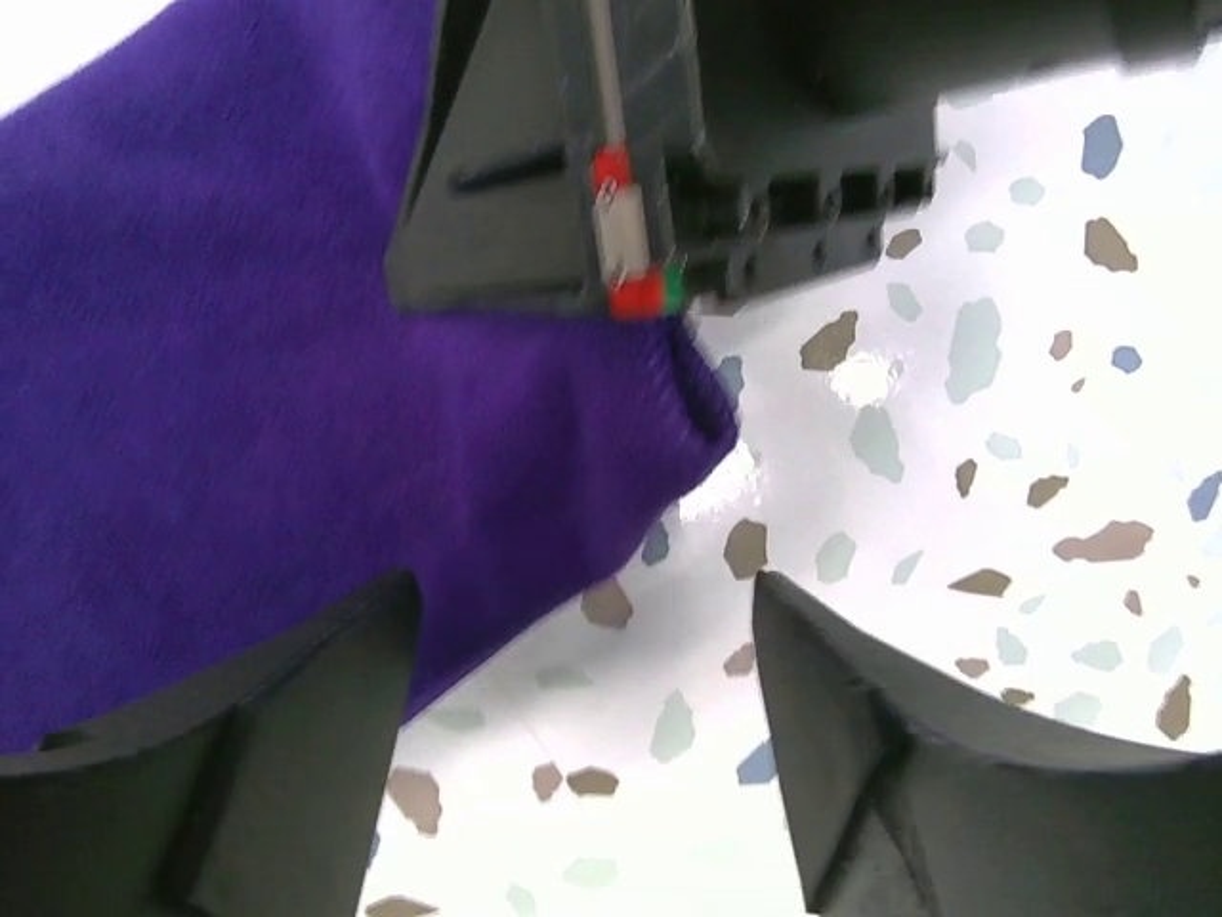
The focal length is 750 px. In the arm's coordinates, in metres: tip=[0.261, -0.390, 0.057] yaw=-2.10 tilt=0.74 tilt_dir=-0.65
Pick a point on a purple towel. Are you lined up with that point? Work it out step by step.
Purple towel: at (239, 440)
Going straight down, the gripper lands at: (575, 562)
Gap right in the image ≈ -0.074 m
Gap up in the image ≈ 0.027 m
Image right, in the arm's axes = (cos(yaw), sin(yaw)) = (cos(-2.10), sin(-2.10)) = (-0.505, -0.863)
Image up, in the arm's axes = (-sin(yaw), cos(yaw)) = (0.863, -0.505)
Move = gap right × image right + gap up × image up = -0.074 × (-0.505, -0.863) + 0.027 × (0.863, -0.505) = (0.061, 0.050) m
New position = tip + move = (0.261, -0.390) + (0.061, 0.050) = (0.322, -0.340) m
Distance to move = √(0.061² + 0.050²) = 0.079 m
Lined up (within 0.02 m)? 0.079 ≥ 0.02, so no
